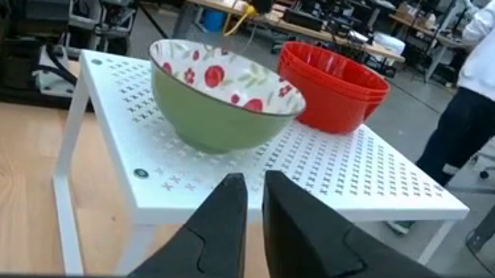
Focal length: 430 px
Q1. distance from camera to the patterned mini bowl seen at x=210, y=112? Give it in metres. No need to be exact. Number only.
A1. 0.28

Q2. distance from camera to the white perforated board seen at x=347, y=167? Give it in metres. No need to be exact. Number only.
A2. 0.38

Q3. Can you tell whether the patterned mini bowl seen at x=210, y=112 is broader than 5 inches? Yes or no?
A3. No.

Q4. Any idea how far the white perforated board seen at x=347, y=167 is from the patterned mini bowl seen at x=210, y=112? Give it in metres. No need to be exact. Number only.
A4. 0.16

